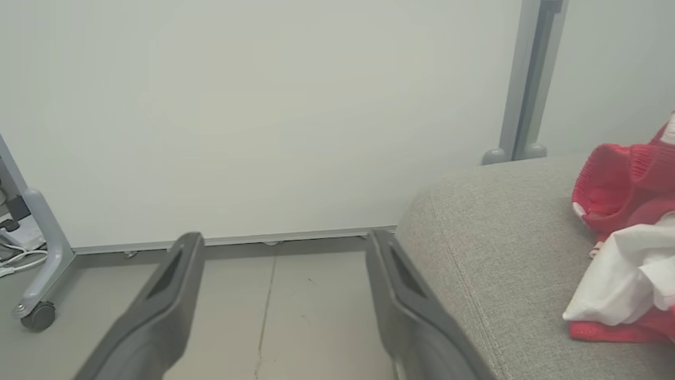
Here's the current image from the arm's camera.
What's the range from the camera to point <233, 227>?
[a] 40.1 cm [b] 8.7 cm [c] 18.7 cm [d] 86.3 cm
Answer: d
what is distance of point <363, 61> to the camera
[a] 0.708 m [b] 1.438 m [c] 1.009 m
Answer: a
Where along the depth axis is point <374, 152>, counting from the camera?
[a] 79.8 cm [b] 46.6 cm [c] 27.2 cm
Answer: a
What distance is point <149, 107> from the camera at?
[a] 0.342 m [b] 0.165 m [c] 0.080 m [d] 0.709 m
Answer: d
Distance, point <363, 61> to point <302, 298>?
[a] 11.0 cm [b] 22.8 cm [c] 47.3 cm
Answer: c
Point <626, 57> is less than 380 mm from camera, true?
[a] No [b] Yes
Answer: a
